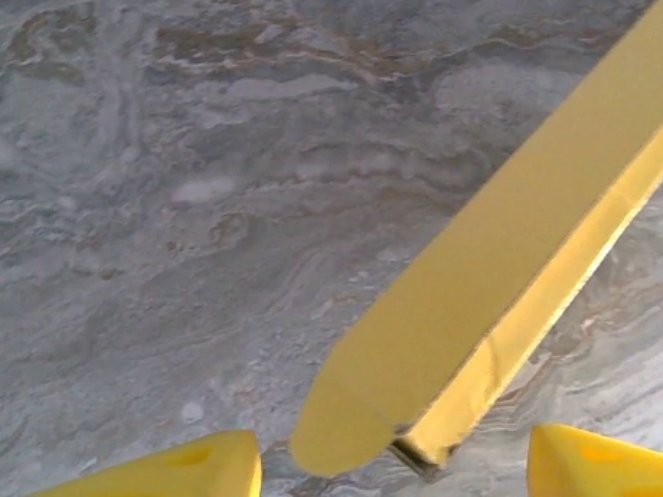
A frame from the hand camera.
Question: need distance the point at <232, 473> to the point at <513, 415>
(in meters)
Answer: ~0.235 meters

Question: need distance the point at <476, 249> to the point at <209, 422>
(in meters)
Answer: ~0.192 meters

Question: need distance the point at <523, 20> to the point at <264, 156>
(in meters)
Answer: ~0.171 meters

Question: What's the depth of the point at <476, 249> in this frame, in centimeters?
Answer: ~14.6 centimeters

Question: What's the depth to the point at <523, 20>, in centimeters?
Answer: ~32.2 centimeters

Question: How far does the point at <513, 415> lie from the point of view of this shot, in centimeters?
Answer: ~28.3 centimeters

